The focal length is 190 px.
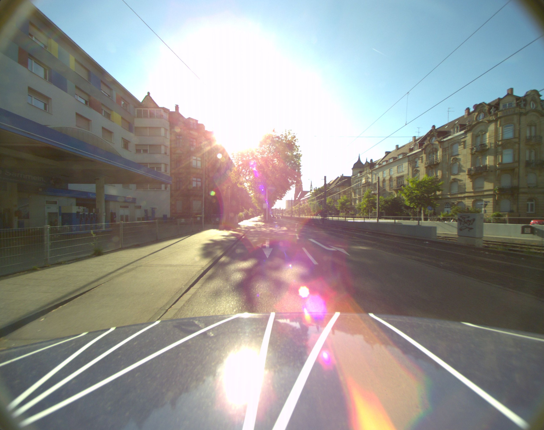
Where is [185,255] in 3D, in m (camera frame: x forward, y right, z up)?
(7.41, -3.41, -1.48)

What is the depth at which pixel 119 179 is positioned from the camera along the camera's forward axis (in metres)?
15.4

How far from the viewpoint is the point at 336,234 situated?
14.7 meters

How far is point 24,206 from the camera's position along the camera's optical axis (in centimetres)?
1590

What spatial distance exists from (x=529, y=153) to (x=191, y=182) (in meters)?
51.2

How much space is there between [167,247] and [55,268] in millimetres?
3882

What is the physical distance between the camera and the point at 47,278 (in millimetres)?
4496

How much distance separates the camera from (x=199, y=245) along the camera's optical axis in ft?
32.0

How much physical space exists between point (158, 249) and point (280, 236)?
7.69 m

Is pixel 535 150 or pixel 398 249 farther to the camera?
pixel 535 150

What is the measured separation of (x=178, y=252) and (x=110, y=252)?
254 centimetres

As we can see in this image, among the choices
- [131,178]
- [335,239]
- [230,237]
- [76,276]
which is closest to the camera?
[76,276]

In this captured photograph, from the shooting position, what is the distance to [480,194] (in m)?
31.3

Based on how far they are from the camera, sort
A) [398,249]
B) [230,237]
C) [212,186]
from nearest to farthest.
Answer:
[398,249] → [230,237] → [212,186]

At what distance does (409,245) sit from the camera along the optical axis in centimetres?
941

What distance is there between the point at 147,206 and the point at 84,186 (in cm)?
876

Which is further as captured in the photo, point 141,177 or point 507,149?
point 507,149

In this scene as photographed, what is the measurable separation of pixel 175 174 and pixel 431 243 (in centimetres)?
3284

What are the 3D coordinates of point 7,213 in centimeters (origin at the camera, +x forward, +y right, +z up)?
(1481, -2059, 27)

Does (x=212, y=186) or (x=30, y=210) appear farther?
(x=212, y=186)

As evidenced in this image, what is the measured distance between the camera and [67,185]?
12228mm

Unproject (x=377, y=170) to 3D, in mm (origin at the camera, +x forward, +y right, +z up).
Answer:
(60555, 33014, 14648)

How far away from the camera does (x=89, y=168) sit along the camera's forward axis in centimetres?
1193
